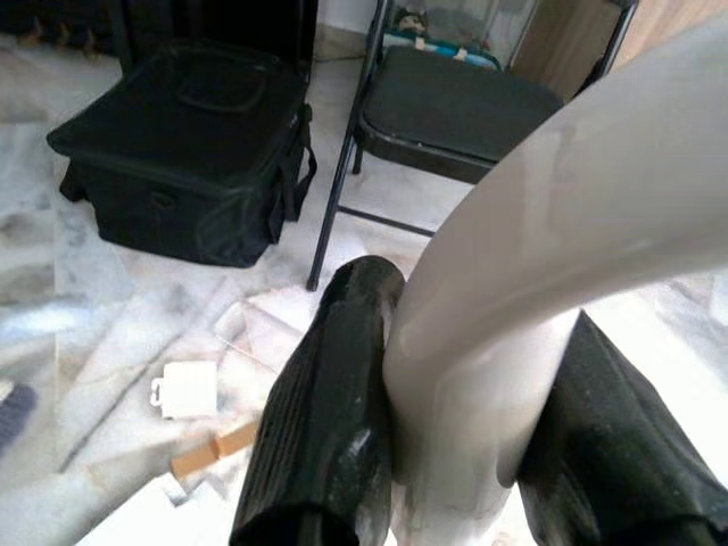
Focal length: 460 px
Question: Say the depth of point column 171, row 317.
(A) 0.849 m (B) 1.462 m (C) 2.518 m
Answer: A

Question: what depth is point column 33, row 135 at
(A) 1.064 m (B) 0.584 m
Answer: A

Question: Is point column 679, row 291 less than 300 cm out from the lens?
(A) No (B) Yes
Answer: B

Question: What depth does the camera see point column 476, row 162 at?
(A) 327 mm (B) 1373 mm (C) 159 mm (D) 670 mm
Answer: D

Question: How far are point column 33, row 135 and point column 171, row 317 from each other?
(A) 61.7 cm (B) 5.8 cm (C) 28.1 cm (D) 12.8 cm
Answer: A

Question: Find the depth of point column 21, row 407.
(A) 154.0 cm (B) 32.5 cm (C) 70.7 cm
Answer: C

